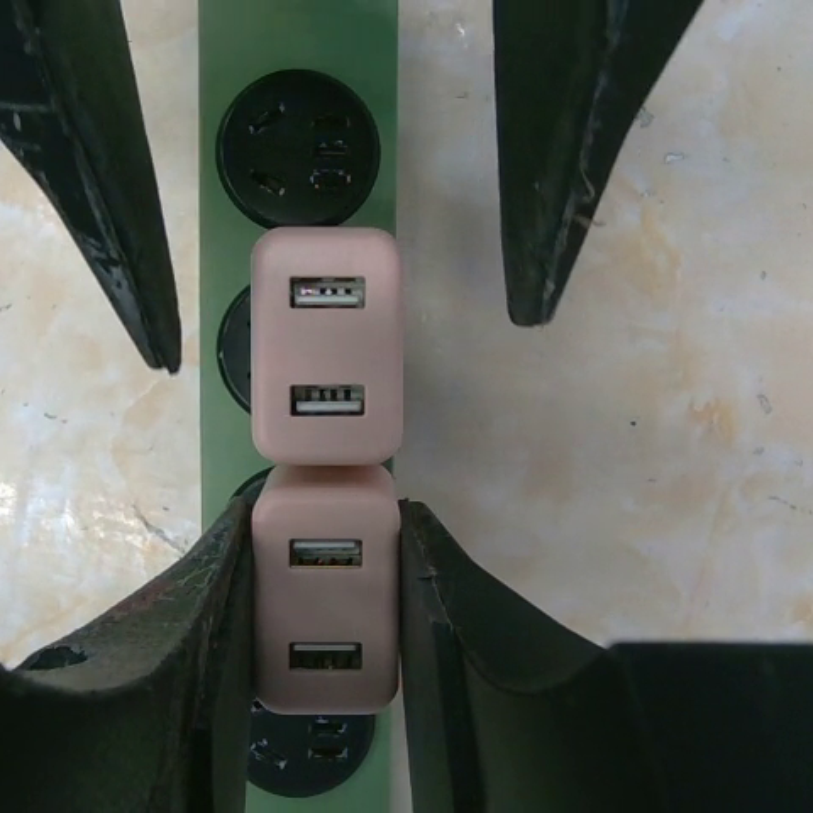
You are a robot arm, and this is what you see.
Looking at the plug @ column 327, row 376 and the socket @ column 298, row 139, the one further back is the socket.
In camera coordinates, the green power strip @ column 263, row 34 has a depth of 164 mm.
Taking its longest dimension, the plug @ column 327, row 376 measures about 39 mm.
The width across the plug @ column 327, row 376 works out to 25 mm.
